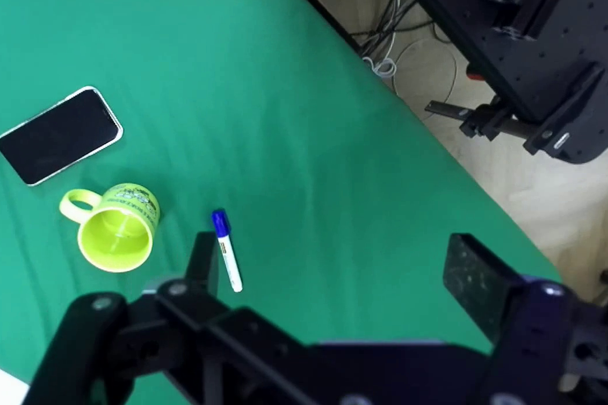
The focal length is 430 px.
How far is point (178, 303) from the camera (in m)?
0.109
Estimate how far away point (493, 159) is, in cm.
146.4
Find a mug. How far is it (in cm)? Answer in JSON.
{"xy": [125, 227], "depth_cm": 59.7}
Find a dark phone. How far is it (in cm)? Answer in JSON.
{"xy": [75, 127], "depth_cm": 54.5}
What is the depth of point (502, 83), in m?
0.444
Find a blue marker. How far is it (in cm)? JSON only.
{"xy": [220, 220], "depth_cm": 59.7}
